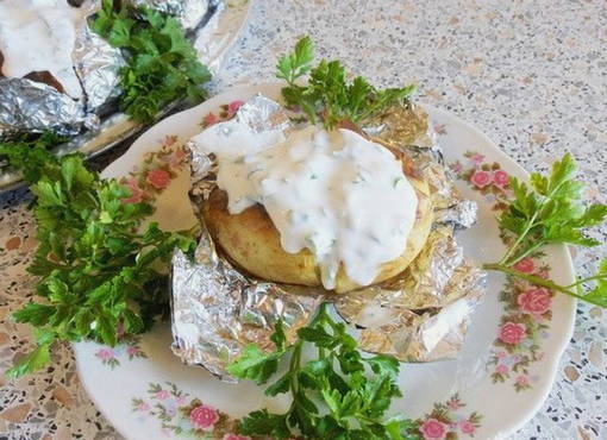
Q1. Depth check: is the white creamy sauce at pixel (320, 194) in front of the parsley sprig at pixel (331, 89) from the camera's point of view? Return a boolean.
A1. True

Q2. The baked potato at pixel (302, 265) — depth?
A2. 49.8 centimeters

Q3. What's the camera's distance to the spot at (506, 52)?
A3. 69.3 centimeters

Q4. how much further is the spot at (383, 16) than the spot at (480, 156) from the cam
A4. 14.2 centimeters

Q5. is the spot at (532, 79) further away than 100 centimeters from cam
Return a boolean.
A5. False

Q6. what is distance between the baked potato at pixel (302, 265) and the white creamy sauce at pixel (320, 194)
A6. 3.4 centimeters

Q7. Length of the straight line joining the parsley sprig at pixel (331, 89) and the spot at (383, 16)?
A7. 15.8 centimeters

